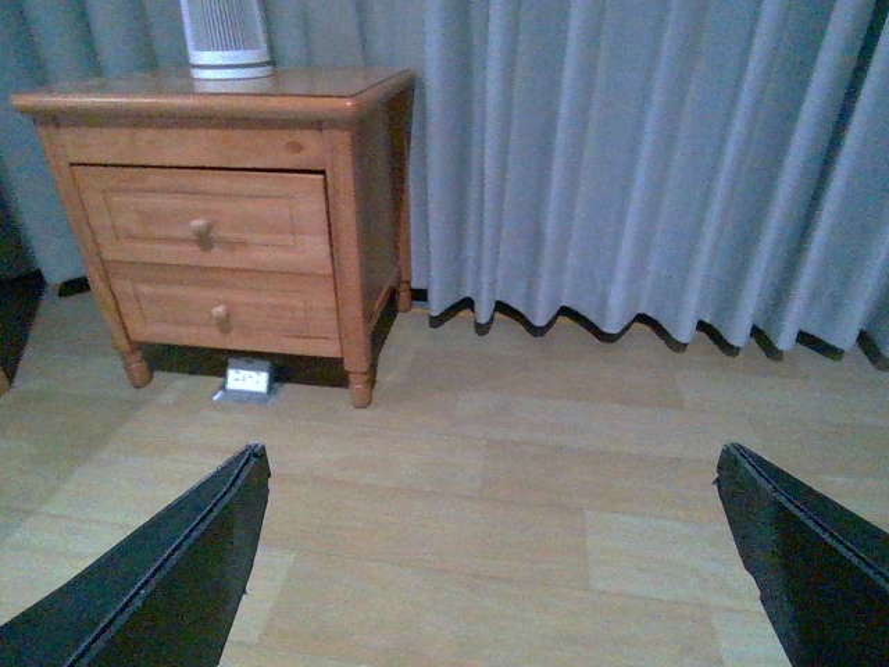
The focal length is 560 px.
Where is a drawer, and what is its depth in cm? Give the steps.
Pixel: (260, 221)
Edge pixels: (200, 266), (204, 169)
Apparent size = √((204 - 200)² + (266 - 169)²) = 97 px
True size ≈ 14.5 cm
Depth = focal length · true size / apparent size = 560 · 14.5 / 97 = 83.7 cm
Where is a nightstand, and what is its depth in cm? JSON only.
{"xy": [236, 209], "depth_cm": 77.6}
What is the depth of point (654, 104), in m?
0.856
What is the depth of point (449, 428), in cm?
92.7
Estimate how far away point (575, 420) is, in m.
0.943
